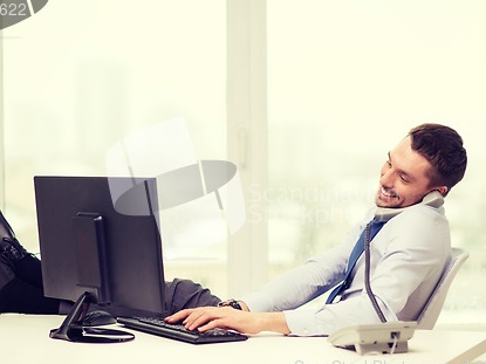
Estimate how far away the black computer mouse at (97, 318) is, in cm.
238.3
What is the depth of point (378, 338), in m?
1.883
